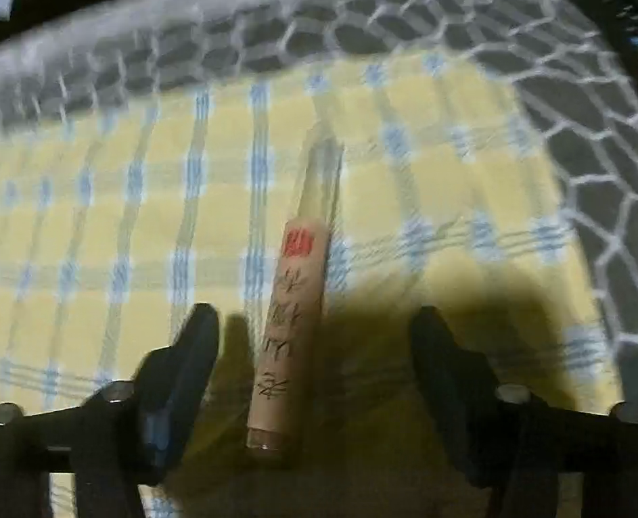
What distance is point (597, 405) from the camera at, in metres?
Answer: I'd estimate 0.108 metres.
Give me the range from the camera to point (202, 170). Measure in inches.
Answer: It's roughly 6.7 inches from the lens.
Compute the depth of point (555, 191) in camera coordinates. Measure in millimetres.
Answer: It's roughly 142 millimetres from the lens.
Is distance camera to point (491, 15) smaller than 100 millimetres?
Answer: No
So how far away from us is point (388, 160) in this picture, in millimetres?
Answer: It's roughly 158 millimetres from the lens.
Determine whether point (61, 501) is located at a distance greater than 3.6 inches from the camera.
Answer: Yes
